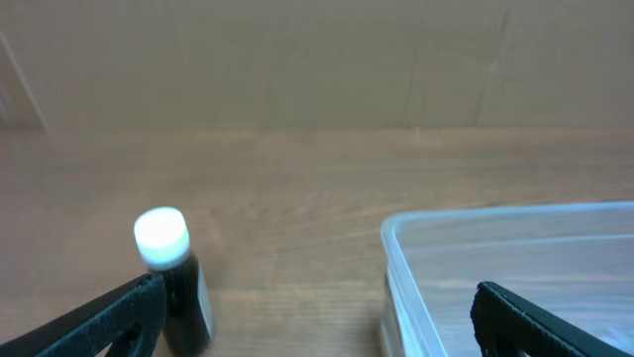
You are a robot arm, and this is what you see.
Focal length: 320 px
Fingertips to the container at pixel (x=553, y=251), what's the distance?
About 0.276 metres from the container at pixel (x=553, y=251).

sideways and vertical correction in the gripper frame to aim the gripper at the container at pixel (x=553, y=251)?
You'd move 0.205 metres to the right and 0.106 metres down.

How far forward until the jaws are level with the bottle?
It's 0.090 metres.

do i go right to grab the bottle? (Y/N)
N.

